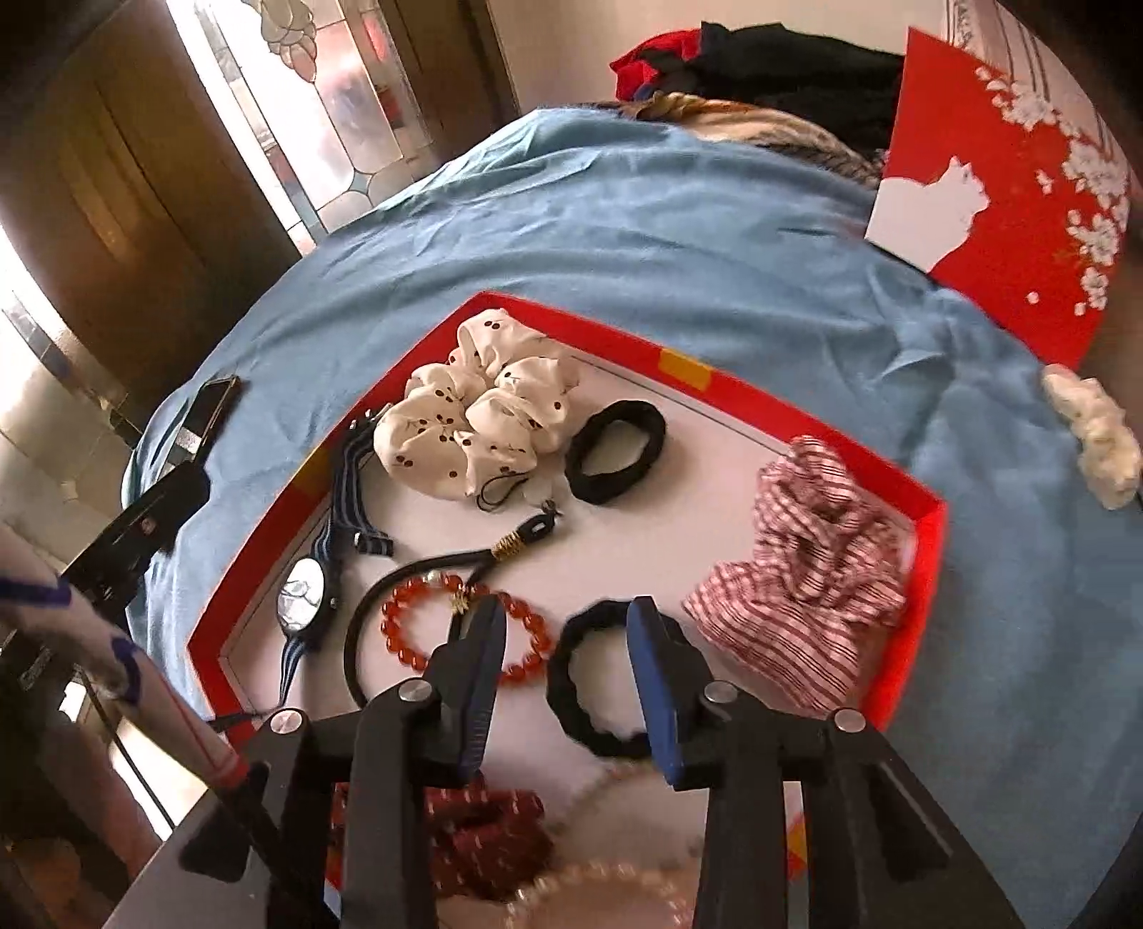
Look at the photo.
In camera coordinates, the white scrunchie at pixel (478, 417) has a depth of 18.2 centimetres.
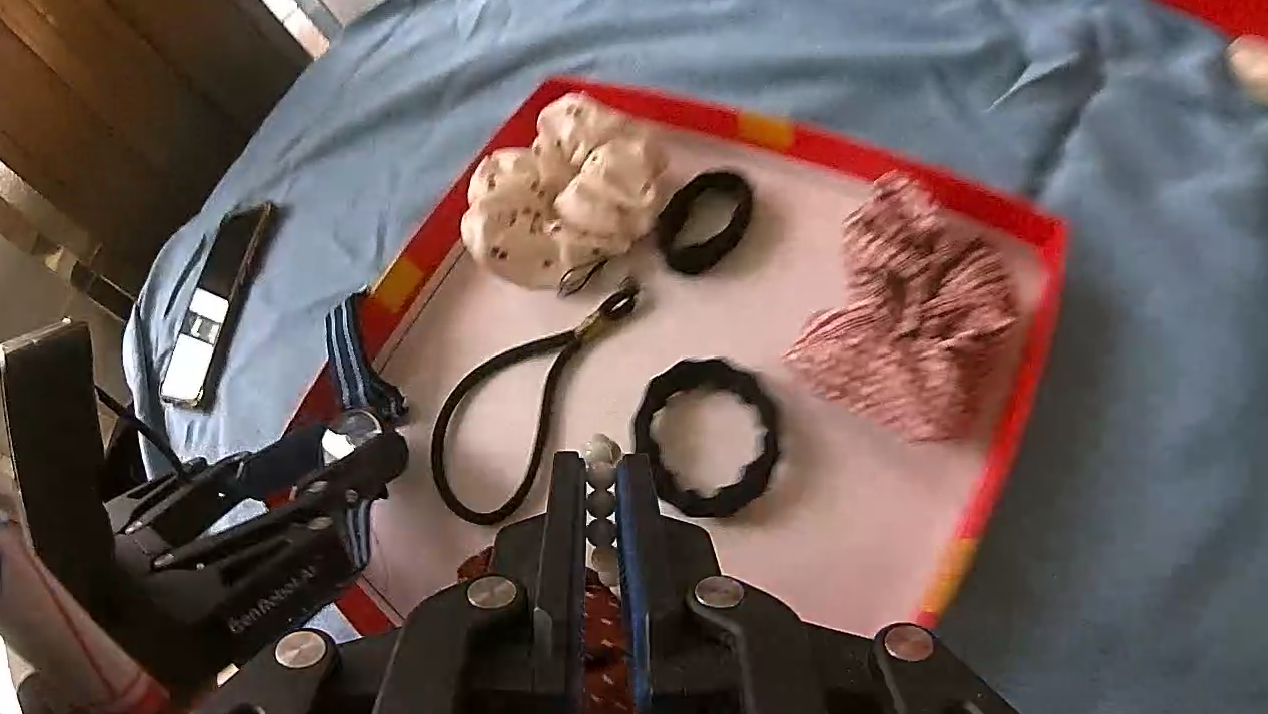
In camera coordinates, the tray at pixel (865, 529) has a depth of 17.8 centimetres.
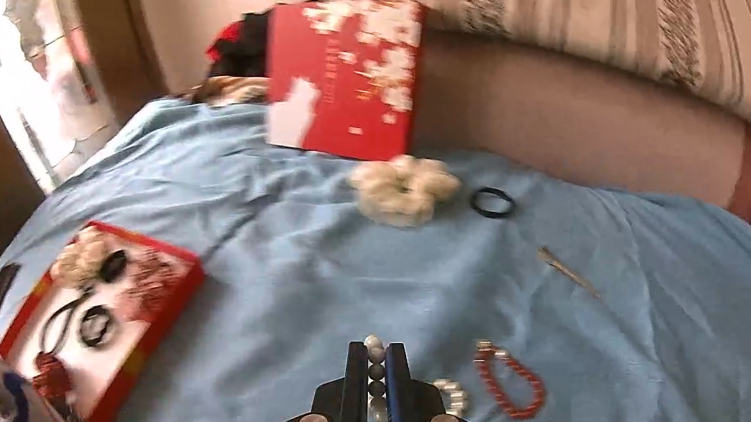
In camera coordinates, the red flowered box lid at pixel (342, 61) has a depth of 43.2 centimetres.
